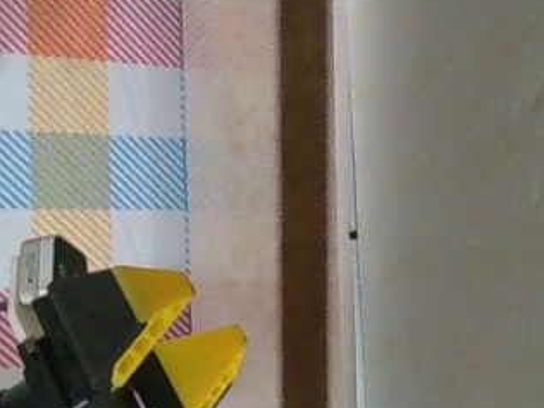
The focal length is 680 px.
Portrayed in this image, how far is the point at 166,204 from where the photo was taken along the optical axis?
2.677 feet

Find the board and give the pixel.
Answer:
(302,160)

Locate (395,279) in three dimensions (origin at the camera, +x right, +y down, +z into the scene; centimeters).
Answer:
(6.5, 4.0, 35.0)

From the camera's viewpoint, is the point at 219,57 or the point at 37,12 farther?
the point at 37,12

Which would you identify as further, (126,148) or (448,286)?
(126,148)

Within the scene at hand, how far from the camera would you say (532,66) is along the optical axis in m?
0.261

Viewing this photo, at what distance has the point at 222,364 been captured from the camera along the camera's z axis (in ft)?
1.399

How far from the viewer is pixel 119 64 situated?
0.820m

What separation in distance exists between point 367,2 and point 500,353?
0.209 m

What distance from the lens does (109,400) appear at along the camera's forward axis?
1.066 ft

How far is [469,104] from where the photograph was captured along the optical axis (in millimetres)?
297

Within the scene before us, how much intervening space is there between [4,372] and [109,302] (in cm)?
47.0

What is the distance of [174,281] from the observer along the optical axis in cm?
34.2

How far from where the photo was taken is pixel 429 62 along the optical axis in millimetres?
327

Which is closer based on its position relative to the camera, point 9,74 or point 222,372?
point 222,372

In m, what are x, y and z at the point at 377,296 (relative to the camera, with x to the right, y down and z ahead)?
(0.058, 0.051, 0.367)

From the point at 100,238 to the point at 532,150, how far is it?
0.605 m

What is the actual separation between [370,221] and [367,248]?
0.052 feet
